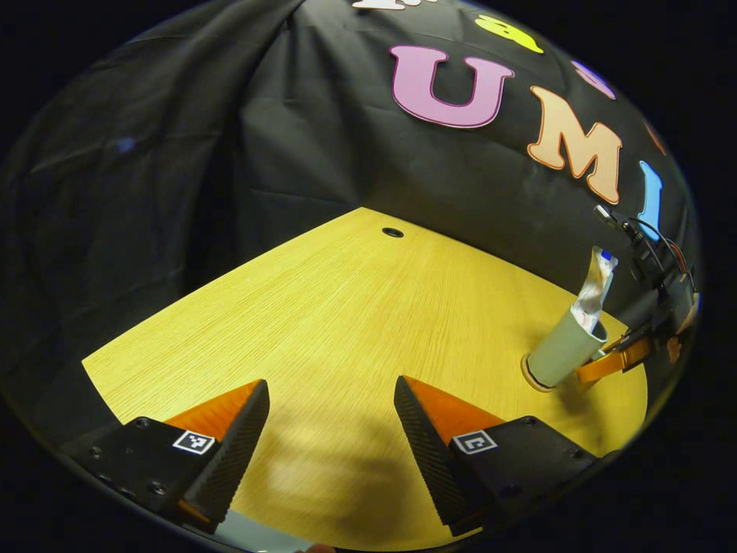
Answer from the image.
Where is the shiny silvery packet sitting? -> It is sticking up out of the pale cylindrical cup.
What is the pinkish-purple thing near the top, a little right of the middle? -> A letter U
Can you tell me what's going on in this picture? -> A fisheye view from a gripper shows a mostly empty wooden table against black fabric decorated with colourful letters, with another gripper at the right by a pale cup holding a shiny packet.
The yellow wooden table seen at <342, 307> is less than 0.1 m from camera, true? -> No
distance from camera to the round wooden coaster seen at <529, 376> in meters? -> 0.258 m
